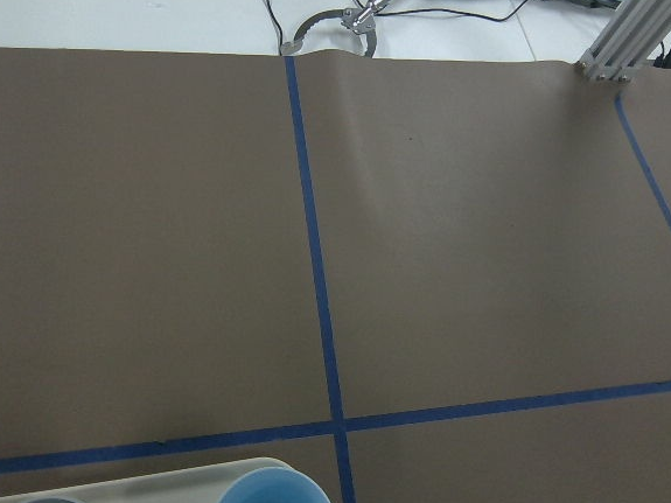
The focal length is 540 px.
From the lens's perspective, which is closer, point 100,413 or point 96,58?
point 100,413

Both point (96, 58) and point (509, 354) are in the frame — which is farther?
point (96, 58)

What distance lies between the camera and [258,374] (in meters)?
0.438

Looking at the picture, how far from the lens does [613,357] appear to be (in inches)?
19.70

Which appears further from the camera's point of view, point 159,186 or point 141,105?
point 141,105

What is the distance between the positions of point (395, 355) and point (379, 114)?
0.873 ft

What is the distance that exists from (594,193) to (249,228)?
0.375 meters

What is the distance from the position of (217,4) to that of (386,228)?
46.6 cm

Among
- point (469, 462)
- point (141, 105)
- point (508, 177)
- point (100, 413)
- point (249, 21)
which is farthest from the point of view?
point (249, 21)

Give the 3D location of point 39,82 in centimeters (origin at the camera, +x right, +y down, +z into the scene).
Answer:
(-29.0, -16.6, 53.1)

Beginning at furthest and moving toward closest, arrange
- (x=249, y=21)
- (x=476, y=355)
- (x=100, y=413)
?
(x=249, y=21), (x=476, y=355), (x=100, y=413)

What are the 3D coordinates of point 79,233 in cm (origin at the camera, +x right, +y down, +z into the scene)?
(-21.9, -1.5, 46.7)

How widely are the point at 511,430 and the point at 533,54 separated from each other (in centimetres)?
62.1

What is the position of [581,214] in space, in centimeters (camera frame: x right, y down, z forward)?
(26.0, -4.0, 57.2)

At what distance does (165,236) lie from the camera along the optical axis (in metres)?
0.479

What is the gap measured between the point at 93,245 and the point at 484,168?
1.283 feet

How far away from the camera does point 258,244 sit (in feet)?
1.610

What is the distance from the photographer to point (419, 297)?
0.495 m

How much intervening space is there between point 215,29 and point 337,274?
17.63 inches

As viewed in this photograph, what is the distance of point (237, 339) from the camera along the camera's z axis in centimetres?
44.9

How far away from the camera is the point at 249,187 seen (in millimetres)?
517

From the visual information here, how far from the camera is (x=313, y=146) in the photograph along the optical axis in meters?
0.552

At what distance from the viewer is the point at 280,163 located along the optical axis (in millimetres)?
536
